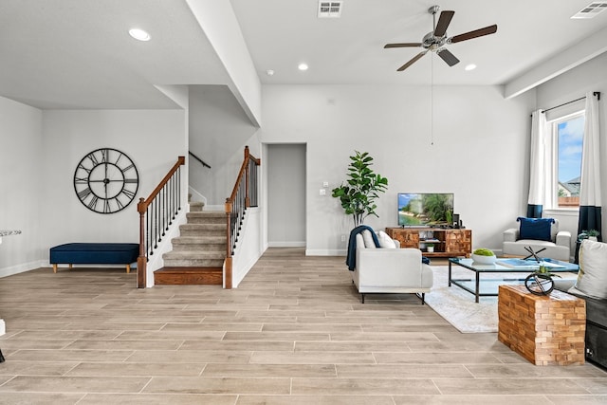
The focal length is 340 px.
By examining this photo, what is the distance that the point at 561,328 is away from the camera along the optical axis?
241 cm

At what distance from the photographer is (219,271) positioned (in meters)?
4.83

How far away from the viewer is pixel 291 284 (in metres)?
4.84

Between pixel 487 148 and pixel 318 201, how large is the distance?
3834mm

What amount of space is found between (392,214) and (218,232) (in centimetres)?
373

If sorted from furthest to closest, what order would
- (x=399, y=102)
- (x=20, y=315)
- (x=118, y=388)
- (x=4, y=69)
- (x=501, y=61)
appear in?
(x=399, y=102)
(x=501, y=61)
(x=4, y=69)
(x=20, y=315)
(x=118, y=388)

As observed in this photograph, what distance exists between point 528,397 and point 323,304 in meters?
2.15

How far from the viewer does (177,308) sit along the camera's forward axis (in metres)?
3.77

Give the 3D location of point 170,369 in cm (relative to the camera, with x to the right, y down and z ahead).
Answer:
(-93, 117, 240)

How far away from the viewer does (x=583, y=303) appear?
241 centimetres

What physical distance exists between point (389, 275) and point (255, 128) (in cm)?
475

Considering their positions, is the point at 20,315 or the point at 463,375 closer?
the point at 463,375

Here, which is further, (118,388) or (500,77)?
(500,77)

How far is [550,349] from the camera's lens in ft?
7.91

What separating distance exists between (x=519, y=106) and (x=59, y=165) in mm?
9261

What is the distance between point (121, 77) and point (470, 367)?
505 centimetres

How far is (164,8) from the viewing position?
2.80 metres

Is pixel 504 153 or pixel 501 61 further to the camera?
pixel 504 153

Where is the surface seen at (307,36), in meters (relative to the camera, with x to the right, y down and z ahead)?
(0.06, -2.51, 5.20)

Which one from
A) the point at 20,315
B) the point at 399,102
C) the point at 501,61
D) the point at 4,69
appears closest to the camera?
the point at 20,315

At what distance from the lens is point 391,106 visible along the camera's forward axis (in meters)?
7.41

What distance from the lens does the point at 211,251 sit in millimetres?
5309

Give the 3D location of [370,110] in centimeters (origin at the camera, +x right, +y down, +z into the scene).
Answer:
(145, -199, 742)
